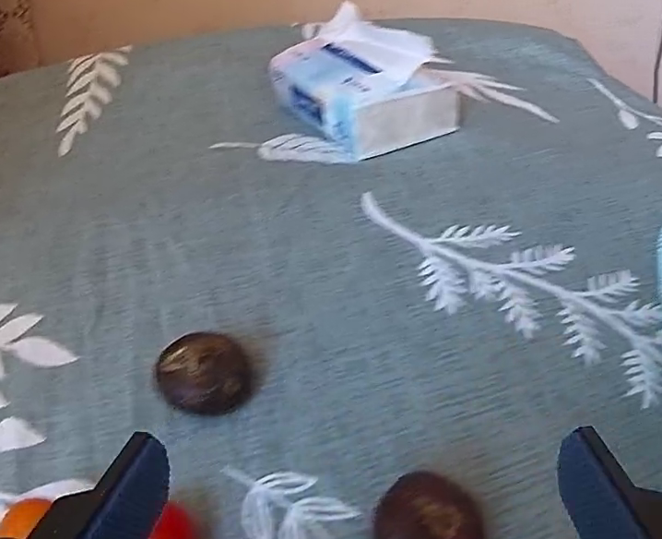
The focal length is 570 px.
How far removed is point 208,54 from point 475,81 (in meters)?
0.250

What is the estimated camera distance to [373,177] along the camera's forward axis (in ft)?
1.199

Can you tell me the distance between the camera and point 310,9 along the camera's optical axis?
1089mm

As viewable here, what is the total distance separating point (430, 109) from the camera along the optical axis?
39.0cm

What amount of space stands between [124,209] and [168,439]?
0.179 meters

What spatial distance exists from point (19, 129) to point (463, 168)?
38.3cm

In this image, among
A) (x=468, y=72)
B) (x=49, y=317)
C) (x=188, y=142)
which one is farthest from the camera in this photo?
(x=468, y=72)

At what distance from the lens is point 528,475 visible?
0.204 m

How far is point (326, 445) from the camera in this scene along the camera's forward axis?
0.729 ft

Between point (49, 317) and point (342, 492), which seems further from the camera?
point (49, 317)

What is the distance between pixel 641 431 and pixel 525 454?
0.057 metres

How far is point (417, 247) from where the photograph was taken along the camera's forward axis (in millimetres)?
312

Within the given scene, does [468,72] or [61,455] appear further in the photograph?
[468,72]

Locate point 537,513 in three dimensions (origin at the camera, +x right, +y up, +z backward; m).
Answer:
(0.077, -0.092, -0.191)

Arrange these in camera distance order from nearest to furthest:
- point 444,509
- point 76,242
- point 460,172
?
point 444,509 < point 76,242 < point 460,172

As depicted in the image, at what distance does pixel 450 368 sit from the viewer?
0.817 ft

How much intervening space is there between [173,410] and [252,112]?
285 mm

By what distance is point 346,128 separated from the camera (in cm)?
37.4

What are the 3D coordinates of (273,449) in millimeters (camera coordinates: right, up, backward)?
(-24, -72, -221)

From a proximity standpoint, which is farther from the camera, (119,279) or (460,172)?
(460,172)

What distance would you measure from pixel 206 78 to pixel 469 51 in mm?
258

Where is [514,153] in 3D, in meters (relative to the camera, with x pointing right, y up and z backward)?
(0.131, 0.084, -0.388)

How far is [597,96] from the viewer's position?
47.1 centimetres
